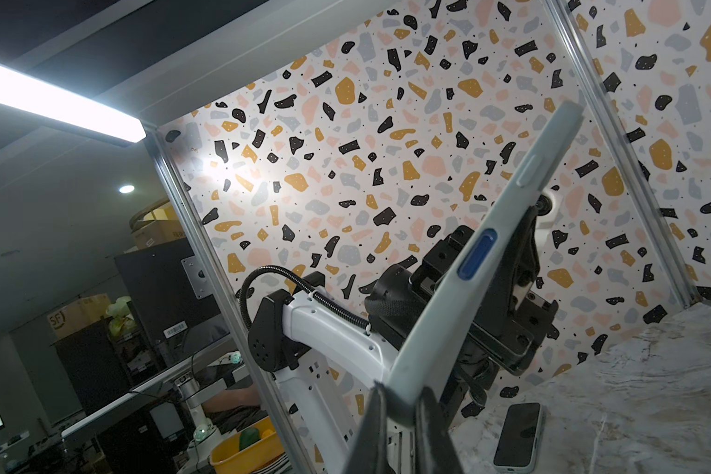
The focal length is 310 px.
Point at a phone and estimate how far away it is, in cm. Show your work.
Position in the image: (518, 441)
Opposite edges: (512, 472), (525, 403)
Apparent size = sqrt((525 - 512)**2 + (472 - 403)**2) = 70 px
True size ~ 13.8 cm
Distance = focal length * true size / apparent size = 310 * 13.8 / 70 = 61.1 cm
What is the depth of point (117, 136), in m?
0.655
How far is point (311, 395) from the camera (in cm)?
43.9
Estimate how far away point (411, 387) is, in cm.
9.1
